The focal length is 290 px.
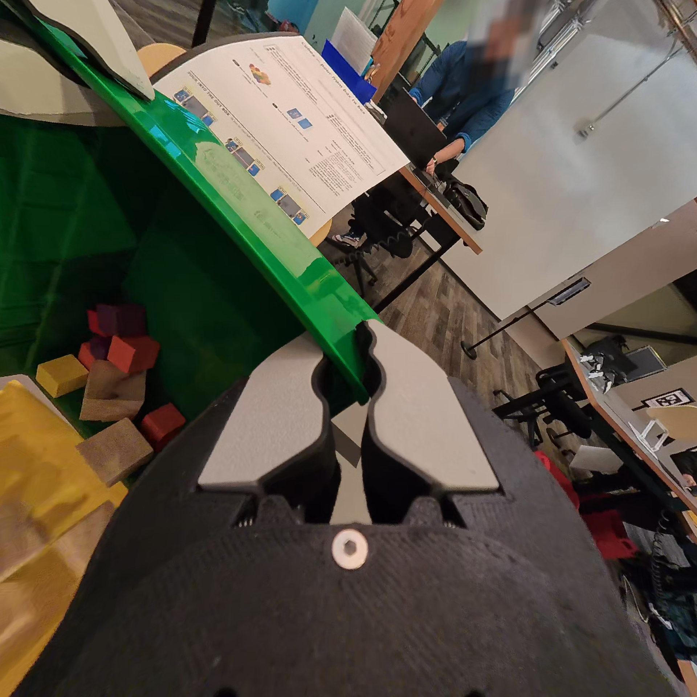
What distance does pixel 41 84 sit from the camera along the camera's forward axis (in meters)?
0.103

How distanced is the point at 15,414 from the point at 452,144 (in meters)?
2.239

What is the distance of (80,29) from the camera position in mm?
102

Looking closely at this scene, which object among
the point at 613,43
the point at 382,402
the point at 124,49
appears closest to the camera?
the point at 382,402

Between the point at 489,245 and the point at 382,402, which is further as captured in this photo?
the point at 489,245

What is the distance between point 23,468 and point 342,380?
1.398 feet

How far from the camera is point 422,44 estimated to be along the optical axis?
415.9cm

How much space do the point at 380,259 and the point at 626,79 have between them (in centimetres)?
303.5

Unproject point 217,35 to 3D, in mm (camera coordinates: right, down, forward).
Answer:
(-1554, -3733, 3483)

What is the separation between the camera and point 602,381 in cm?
195.1

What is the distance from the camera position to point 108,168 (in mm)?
181

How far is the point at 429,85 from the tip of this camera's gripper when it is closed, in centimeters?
236.7

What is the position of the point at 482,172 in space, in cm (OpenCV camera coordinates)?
(170.1, -223.0, 370.8)

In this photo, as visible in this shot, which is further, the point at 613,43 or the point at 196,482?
the point at 613,43

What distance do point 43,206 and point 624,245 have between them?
22.481 ft

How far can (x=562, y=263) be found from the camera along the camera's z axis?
395.5 cm

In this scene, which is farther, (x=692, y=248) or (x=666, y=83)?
(x=692, y=248)

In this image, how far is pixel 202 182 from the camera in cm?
10.8

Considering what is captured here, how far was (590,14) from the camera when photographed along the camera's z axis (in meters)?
2.586

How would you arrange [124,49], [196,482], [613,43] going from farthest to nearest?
[613,43]
[124,49]
[196,482]

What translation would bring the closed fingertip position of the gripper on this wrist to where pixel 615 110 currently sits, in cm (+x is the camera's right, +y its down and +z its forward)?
(282.2, -250.2, 294.4)

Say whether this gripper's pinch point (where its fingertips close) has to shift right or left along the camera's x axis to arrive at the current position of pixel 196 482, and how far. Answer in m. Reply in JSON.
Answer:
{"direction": "left", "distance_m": 0.033}

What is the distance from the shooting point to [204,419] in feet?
0.254

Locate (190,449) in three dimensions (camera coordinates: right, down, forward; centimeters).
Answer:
(-3.8, 2.4, 7.0)

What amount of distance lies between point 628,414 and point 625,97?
10.896 ft

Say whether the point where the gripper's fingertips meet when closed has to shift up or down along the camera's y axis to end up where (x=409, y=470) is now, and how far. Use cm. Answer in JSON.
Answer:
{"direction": "down", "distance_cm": 3.7}

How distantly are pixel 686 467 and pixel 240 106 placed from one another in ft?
10.927
